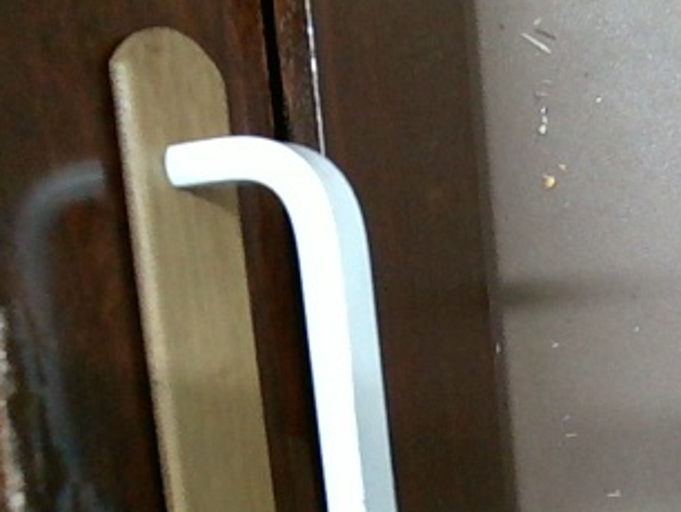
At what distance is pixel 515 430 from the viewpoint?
292mm

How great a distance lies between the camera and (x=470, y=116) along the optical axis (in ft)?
0.919

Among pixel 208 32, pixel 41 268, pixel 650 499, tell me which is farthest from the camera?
pixel 650 499

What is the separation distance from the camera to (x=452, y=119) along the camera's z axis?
0.873 ft

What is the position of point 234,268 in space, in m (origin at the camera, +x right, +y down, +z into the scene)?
(-0.020, 0.003, 0.168)

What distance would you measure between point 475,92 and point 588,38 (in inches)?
1.61

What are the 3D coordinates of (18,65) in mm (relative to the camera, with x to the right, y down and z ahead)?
(-46, -27, 135)

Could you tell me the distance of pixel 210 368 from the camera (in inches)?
6.28

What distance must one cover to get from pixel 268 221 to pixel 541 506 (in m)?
0.166

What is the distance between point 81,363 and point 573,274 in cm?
18.2

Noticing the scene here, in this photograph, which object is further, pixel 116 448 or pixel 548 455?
pixel 548 455

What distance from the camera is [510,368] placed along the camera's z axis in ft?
0.954

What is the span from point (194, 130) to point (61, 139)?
0.093 feet

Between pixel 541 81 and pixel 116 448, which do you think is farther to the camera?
pixel 541 81

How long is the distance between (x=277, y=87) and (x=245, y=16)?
1.6 cm

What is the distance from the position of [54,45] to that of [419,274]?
0.392ft

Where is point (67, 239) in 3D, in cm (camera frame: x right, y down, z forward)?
(-4.1, -0.2, 13.9)

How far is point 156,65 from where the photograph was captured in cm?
15.7

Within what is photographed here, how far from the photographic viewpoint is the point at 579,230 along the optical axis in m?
0.276

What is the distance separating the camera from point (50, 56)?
0.461ft

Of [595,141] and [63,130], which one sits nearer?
[63,130]

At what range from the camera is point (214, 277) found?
16.3cm

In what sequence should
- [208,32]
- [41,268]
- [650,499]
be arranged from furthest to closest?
[650,499], [208,32], [41,268]
